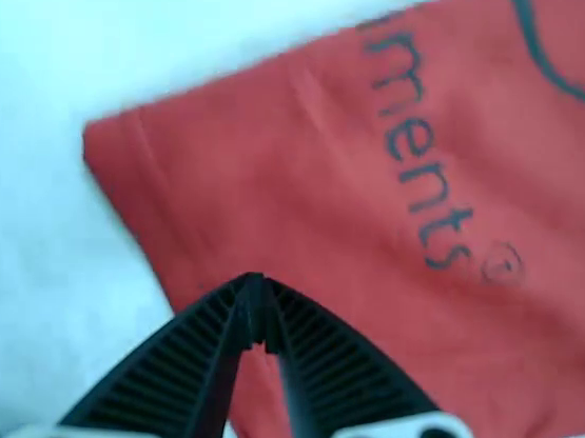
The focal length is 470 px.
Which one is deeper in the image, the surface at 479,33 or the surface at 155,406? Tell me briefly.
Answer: Farther: the surface at 479,33
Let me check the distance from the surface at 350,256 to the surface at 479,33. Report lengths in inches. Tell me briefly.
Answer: About 2.9 in, straight-line.
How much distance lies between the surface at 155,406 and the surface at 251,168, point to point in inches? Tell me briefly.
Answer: About 3.1 in apart.
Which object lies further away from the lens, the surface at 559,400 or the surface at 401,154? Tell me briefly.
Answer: The surface at 559,400 is further away.
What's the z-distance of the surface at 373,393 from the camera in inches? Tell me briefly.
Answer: About 3.5 in.
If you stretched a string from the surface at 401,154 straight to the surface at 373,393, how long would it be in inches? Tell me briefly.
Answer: roughly 3.1 in
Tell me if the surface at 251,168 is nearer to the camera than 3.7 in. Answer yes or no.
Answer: No
